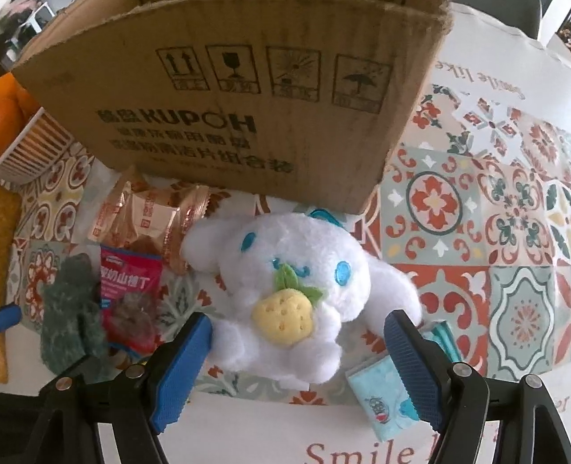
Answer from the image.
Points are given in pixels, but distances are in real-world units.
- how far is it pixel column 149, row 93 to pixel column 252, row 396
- ~18.6 centimetres
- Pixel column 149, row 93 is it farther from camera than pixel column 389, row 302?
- nope
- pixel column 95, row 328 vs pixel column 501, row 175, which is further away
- pixel column 501, row 175
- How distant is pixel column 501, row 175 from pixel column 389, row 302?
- ~17.6 centimetres
